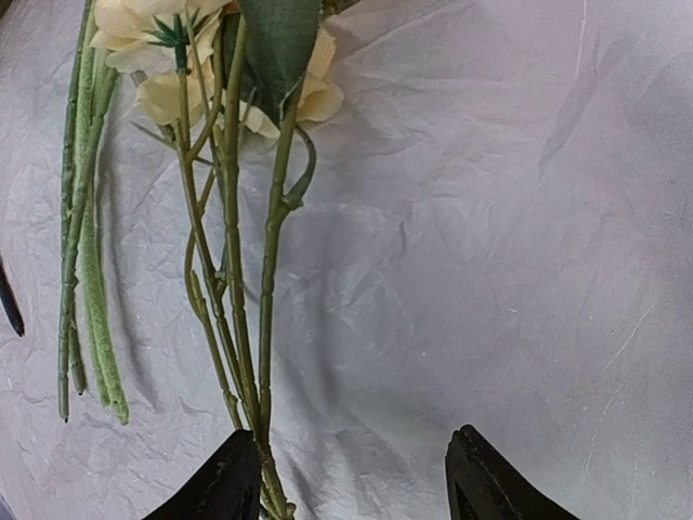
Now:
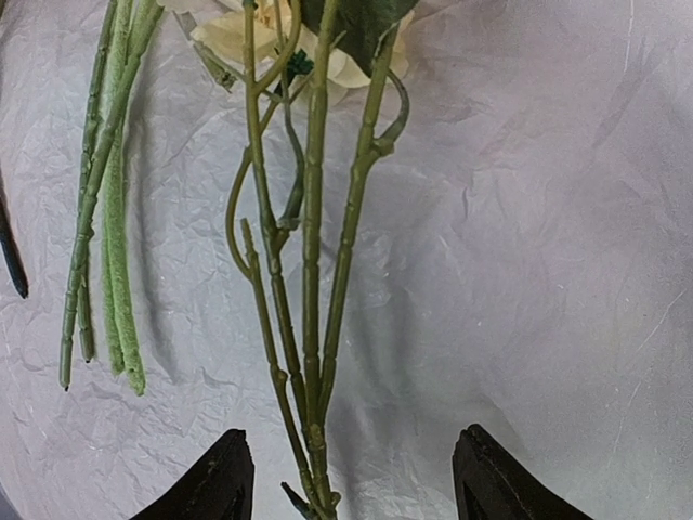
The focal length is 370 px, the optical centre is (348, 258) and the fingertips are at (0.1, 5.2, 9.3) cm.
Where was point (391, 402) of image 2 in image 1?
[347, 429]
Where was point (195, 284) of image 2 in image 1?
[167, 322]
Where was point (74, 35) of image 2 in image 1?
[48, 86]
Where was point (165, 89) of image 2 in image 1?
[128, 139]
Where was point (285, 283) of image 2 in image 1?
[228, 324]
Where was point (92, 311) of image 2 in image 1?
[81, 348]
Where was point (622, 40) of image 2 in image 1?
[573, 45]
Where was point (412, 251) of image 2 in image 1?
[352, 287]
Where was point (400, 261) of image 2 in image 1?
[341, 297]
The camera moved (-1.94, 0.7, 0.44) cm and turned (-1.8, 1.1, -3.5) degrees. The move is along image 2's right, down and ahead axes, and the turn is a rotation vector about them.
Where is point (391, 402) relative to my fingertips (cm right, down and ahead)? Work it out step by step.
In image 1: (347, 429)
Lens distortion: small
With the camera's turn undone = (347, 429) rotated by (1.8, -1.1, 3.5) degrees = (330, 415)
Parallax in x = 330 - 391 = -61 px
Pixels from centre = 330 - 348 = -18 px
Depth = (focal length · move right - pixels from centre · move ahead) / parallax = (370 · (-1.94) - (-18) · 0.44) / (-61) = (-717.8 - (-7.92)) / (-61) = -709.88 / (-61) = 11.6 cm
Right of the camera ≈ 1.4 cm
Down from the camera ≈ 4.8 cm
Offset = (right, down, depth) - fingertips = (1.4, 4.8, 11.6) - (0.1, 5.2, 9.3) = (1.3, -0.4, 2.3) cm
Is that point where the fingertips would close? no
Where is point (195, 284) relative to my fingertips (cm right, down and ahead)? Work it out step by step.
In image 1: (167, 322)
Lens distortion: too large to triangulate
Depth ≈ 12.4 cm
Right of the camera ≈ -5.5 cm
Down from the camera ≈ 0.9 cm
Offset = (right, down, depth) - fingertips = (-5.5, 0.9, 12.4) - (0.1, 5.2, 9.3) = (-5.6, -4.3, 3.1) cm
Is that point where the fingertips would close? no
